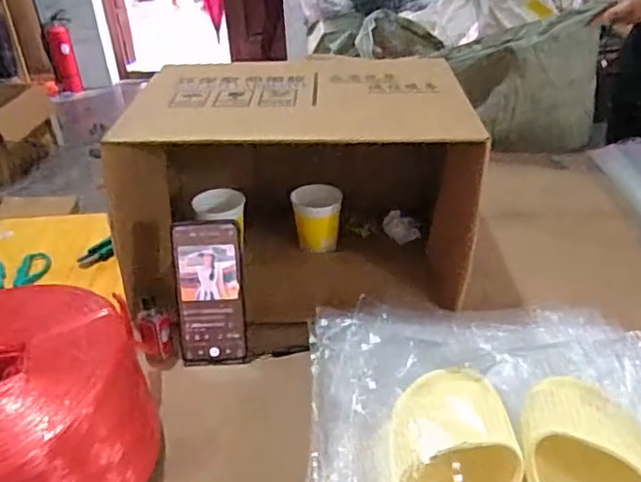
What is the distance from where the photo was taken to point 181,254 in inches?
26.89

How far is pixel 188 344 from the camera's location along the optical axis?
0.704 meters

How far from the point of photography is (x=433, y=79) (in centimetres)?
79.5

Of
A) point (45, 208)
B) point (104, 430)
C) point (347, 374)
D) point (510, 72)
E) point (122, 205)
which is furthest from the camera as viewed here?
point (45, 208)

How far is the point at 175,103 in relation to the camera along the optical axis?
0.720 metres

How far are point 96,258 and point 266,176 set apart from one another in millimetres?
290

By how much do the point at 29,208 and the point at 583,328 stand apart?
140.5cm

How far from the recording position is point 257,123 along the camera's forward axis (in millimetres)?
679

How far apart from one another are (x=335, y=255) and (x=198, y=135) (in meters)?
0.307

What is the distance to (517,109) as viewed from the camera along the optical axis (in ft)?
4.020

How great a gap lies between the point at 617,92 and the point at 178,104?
47.02 inches

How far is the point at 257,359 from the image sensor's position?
2.335ft

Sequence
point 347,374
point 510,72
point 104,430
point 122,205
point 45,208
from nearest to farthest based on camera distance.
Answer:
point 104,430
point 347,374
point 122,205
point 510,72
point 45,208

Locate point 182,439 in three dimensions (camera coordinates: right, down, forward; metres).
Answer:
(-0.138, 0.198, 0.610)

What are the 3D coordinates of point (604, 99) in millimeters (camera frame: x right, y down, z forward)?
(717, -357, 1535)

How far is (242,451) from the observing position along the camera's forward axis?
23.67 inches

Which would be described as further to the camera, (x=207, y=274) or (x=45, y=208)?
(x=45, y=208)

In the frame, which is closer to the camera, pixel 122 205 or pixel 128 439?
pixel 128 439

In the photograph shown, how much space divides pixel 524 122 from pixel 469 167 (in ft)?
2.020

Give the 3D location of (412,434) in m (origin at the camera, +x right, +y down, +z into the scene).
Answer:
(0.078, 0.164, 0.518)

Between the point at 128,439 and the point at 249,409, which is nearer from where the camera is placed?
the point at 128,439

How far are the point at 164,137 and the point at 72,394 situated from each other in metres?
0.286

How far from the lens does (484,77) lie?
1.214 metres
